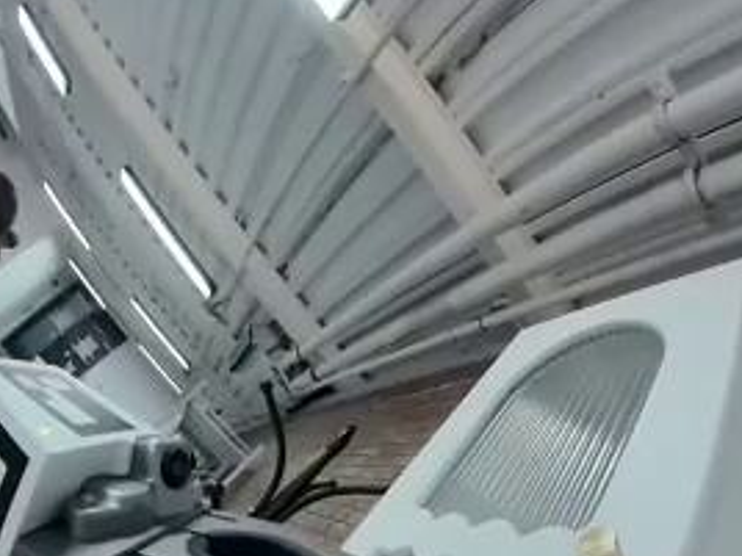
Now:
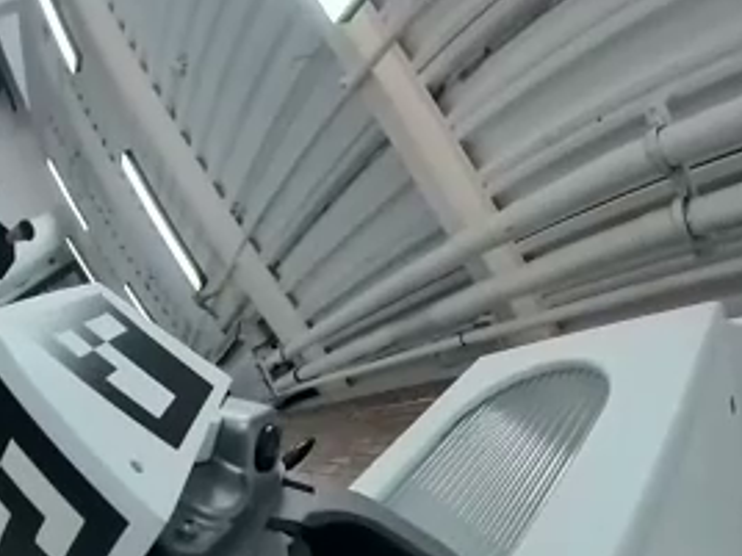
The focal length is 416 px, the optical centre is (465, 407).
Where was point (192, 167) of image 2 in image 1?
[192, 177]
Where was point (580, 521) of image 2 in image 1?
[665, 454]
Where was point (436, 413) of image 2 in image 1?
[486, 386]
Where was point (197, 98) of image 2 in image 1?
[192, 108]
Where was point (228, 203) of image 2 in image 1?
[231, 209]
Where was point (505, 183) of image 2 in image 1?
[511, 167]
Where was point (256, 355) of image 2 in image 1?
[270, 357]
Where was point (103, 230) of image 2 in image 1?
[105, 248]
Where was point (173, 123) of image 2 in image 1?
[169, 135]
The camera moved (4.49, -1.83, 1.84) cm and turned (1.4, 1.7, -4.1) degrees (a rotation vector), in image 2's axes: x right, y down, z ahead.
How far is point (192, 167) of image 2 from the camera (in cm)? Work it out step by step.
Match in image 1: (192, 177)
Lens distortion: too large to triangulate
Depth by eye: about 249.1 cm
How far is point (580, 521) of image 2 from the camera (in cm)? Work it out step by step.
Match in image 1: (665, 454)
Lens distortion: too large to triangulate
Depth by eye: about 20.5 cm
